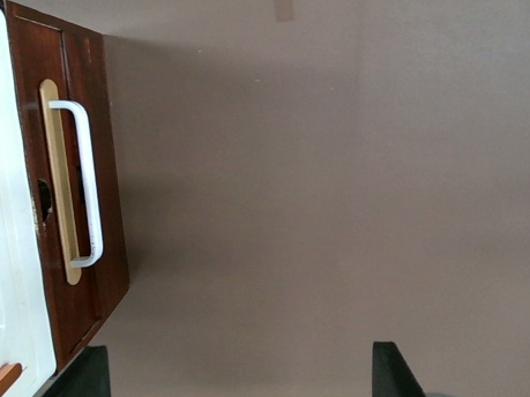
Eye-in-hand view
distance gripper fingertips→the white loop handle in inches? 13.1 inches
